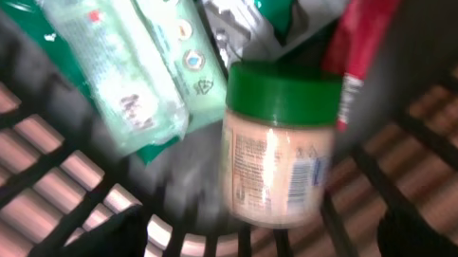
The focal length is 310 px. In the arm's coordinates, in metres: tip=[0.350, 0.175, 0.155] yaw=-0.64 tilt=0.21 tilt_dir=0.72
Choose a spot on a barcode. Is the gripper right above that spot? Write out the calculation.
Barcode: at (302, 165)
Going straight down, the gripper lands at: (252, 147)
Error right in the image ≈ 0.026 m
Error up in the image ≈ -0.010 m
Image right, in the arm's axes = (cos(yaw), sin(yaw)) = (cos(-0.64), sin(-0.64)) = (0.802, -0.597)
Image up, in the arm's axes = (-sin(yaw), cos(yaw)) = (0.597, 0.802)
Move = error right × image right + error up × image up = 0.026 × (0.802, -0.597) + (-0.010) × (0.597, 0.802) = (0.015, -0.024) m
New position = tip + move = (0.350, 0.175) + (0.015, -0.024) = (0.365, 0.151) m
Length of the move = √(0.015² + (-0.024)²) = 0.028 m
Lined up (within 0.02 m)? 0.028 ≥ 0.02, so no
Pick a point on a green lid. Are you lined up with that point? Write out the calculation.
Green lid: at (286, 95)
Going straight down, the gripper lands at: (252, 147)
Error right in the image ≈ 0.017 m
Error up in the image ≈ 0.028 m
Image right, in the arm's axes = (cos(yaw), sin(yaw)) = (cos(-0.64), sin(-0.64)) = (0.802, -0.597)
Image up, in the arm's axes = (-sin(yaw), cos(yaw)) = (0.597, 0.802)
Move = error right × image right + error up × image up = 0.017 × (0.802, -0.597) + 0.028 × (0.597, 0.802) = (0.030, 0.012) m
New position = tip + move = (0.350, 0.175) + (0.030, 0.012) = (0.380, 0.187) m
Length of the move = √(0.030² + 0.012²) = 0.032 m
Lined up (within 0.02 m)? 0.032 ≥ 0.02, so no
